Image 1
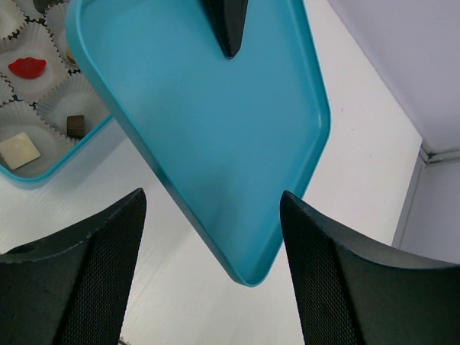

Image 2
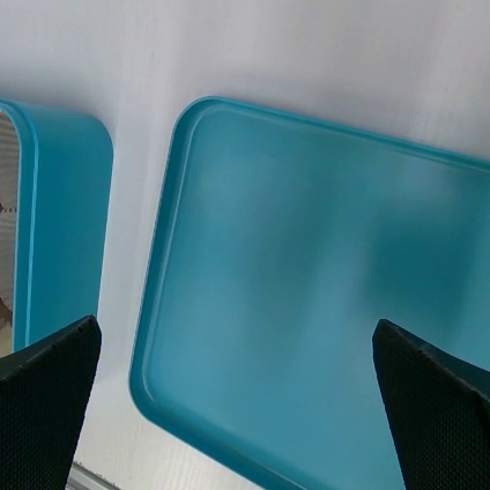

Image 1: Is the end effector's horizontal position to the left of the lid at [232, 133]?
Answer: yes
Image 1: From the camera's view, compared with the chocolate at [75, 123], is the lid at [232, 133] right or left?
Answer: right
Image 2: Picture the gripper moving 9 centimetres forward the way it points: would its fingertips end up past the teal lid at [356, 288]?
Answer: yes
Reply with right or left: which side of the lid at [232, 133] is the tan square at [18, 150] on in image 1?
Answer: left
